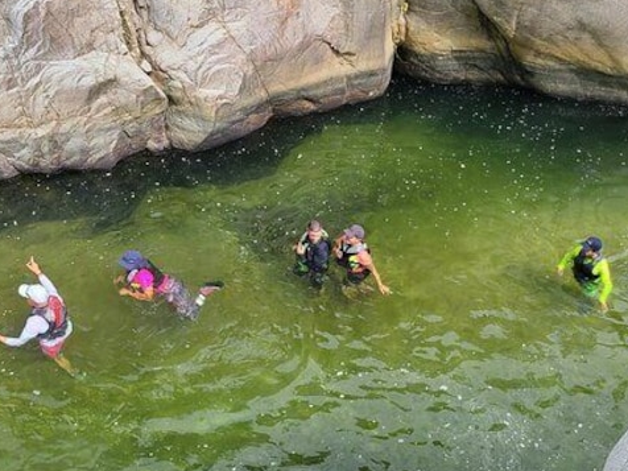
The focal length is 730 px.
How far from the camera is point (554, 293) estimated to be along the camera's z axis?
1169cm

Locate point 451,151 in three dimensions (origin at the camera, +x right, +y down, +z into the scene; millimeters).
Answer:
(2923, -1776, 15523)

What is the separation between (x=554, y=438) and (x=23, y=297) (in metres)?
8.14

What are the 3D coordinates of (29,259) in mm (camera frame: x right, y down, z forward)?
(-4691, 402, 12158)

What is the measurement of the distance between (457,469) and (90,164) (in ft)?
29.7

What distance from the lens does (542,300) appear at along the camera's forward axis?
1159 cm

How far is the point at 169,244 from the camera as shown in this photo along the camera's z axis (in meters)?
12.7

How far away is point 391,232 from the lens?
13122mm

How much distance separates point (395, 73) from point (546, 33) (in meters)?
3.73

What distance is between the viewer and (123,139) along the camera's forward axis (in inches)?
567

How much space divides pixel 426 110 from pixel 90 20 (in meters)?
7.56

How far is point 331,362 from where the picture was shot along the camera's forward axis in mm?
10532

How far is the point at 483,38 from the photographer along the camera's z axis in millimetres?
17261

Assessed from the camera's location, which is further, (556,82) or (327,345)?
(556,82)

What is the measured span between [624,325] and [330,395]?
187 inches

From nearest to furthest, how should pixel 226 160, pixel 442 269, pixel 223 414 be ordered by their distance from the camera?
1. pixel 223 414
2. pixel 442 269
3. pixel 226 160

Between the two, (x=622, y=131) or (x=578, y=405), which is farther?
(x=622, y=131)

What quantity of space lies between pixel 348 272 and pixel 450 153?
5.20 m

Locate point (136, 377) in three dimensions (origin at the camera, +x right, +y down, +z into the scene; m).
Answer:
(-2.50, 2.01, 10.25)

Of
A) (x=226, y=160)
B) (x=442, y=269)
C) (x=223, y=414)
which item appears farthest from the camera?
(x=226, y=160)

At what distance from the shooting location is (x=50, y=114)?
13.6 metres

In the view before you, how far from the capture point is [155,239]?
41.9 ft

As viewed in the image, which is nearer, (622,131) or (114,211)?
(114,211)
